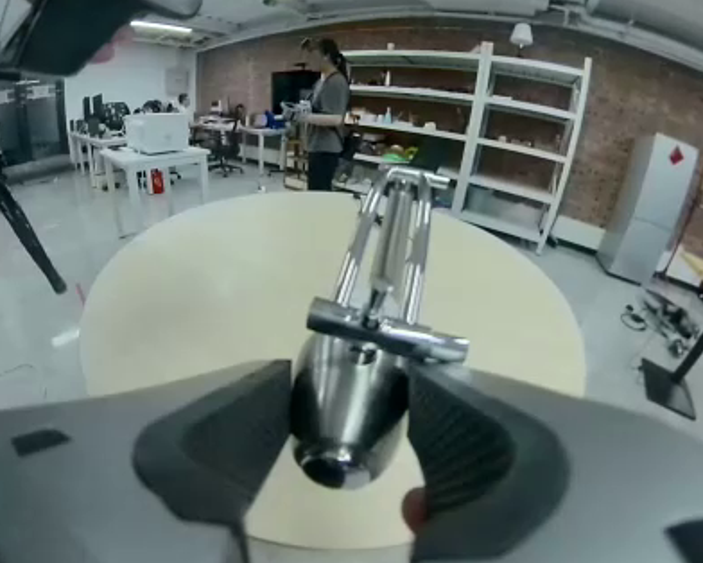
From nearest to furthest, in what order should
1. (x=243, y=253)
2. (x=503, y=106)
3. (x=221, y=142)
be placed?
(x=243, y=253)
(x=503, y=106)
(x=221, y=142)

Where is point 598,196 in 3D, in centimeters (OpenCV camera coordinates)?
(275.1, -81.2, 228.1)

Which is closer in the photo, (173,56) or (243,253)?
(243,253)

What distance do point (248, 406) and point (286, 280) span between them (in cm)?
40.4

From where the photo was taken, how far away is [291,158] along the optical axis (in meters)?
3.841

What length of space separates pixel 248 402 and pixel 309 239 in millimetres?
557

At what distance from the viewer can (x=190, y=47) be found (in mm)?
3818

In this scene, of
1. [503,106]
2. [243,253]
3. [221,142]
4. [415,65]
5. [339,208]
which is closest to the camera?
[243,253]

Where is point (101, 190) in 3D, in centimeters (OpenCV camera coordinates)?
(-323.6, -100.8, 258.9)

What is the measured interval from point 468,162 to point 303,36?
3202mm

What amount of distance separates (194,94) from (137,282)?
21.977 ft

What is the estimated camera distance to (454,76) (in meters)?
2.378

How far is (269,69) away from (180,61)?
2460 millimetres

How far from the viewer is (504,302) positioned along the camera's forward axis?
1.598ft

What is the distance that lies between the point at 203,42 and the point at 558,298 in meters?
6.733

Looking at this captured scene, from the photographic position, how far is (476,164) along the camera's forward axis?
2.717m

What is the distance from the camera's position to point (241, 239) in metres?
0.580

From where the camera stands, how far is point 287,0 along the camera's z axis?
234.4cm

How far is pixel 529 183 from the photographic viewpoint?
2.598 meters

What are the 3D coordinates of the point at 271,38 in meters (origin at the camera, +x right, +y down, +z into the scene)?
(-1.342, -3.915, 3.213)

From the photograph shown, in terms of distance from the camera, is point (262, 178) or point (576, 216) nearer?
point (576, 216)

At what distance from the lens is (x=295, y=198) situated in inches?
33.65

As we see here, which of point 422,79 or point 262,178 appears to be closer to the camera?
point 422,79
